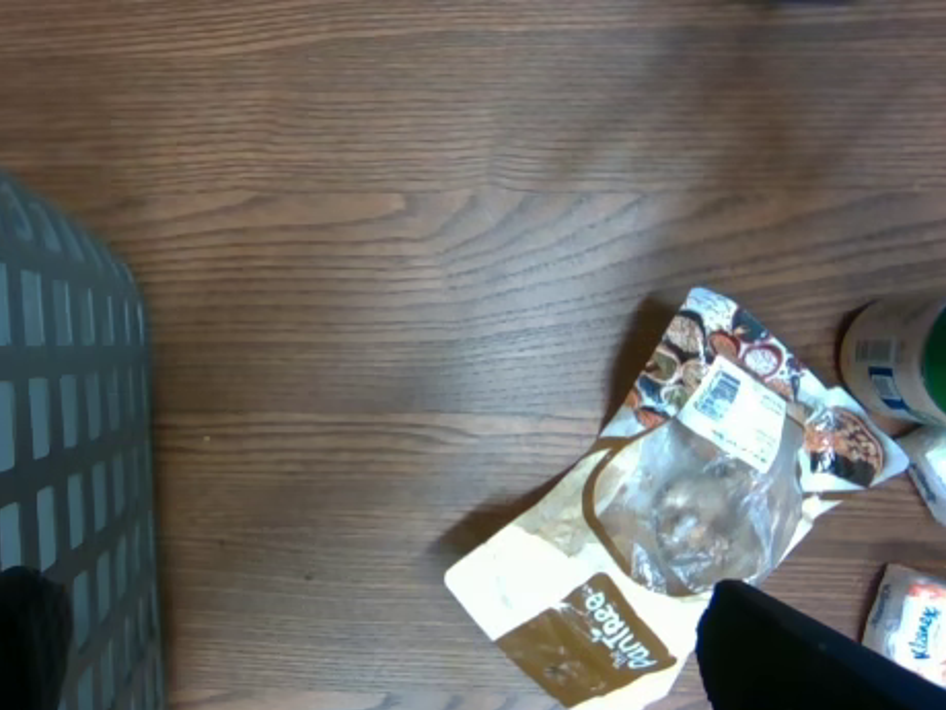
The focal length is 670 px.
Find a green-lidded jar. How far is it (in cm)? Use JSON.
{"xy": [934, 346], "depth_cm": 29.5}
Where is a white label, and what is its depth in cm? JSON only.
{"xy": [733, 412], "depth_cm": 32.0}
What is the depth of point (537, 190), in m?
0.368
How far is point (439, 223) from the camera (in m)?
0.371
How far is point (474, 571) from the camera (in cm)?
33.2
